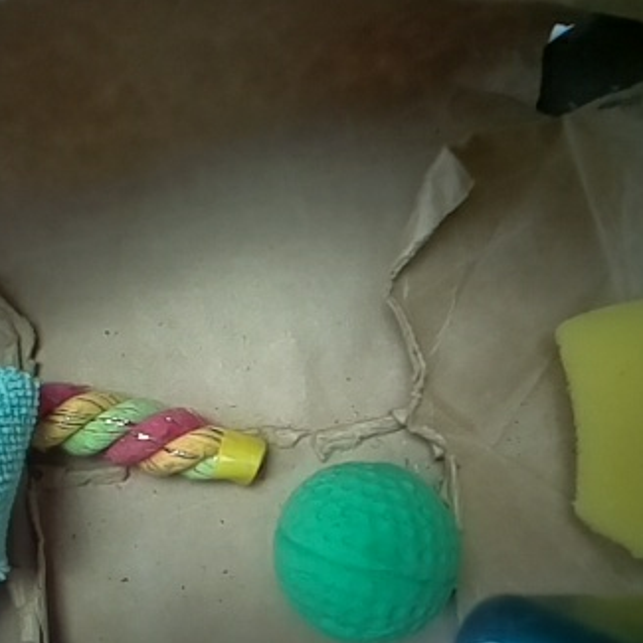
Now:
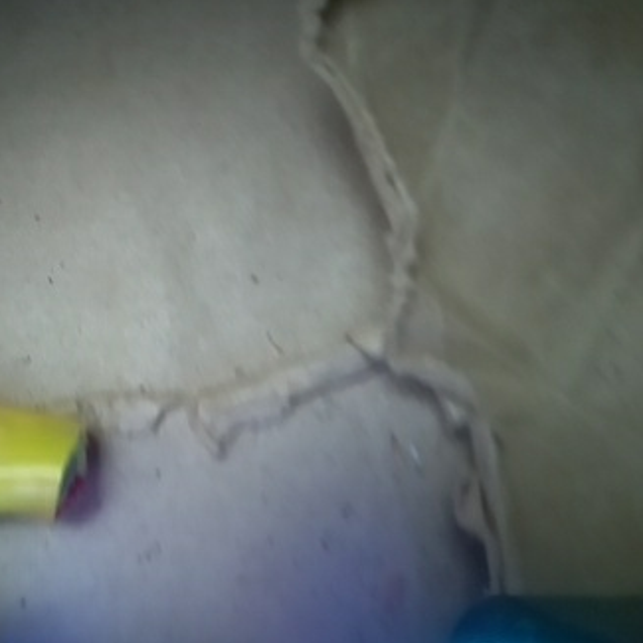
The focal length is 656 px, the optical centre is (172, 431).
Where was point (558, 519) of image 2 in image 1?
[480, 505]
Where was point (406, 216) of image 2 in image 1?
[421, 368]
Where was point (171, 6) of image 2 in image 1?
[319, 236]
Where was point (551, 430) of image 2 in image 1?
[480, 463]
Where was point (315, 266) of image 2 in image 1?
[378, 375]
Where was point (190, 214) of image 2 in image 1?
[320, 344]
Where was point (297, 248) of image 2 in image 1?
[370, 366]
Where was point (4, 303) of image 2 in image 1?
[224, 377]
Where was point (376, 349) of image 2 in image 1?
[402, 420]
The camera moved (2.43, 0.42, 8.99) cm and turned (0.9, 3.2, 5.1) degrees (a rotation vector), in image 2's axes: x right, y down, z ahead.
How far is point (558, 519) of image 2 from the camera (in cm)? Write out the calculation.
In image 1: (480, 505)
Lens distortion: too large to triangulate
Estimated depth ≈ 7.2 cm
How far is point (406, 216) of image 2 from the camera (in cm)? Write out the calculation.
In image 1: (421, 368)
Lens distortion: small
With the camera's turn undone = (421, 368) rotated by (-0.9, -3.2, -5.1) degrees = (374, 360)
Shift in y = 360 - 216 = 144 px
Pixels from centre = 360 - 431 = -71 px
Depth = (focal length × move down - pixels from centre × move ahead) / shift = (656 × 0.42 - (-71) × 8.99) / 144 = (275.52 - (-638.29)) / 144 = 913.81 / 144 = 6.3 cm
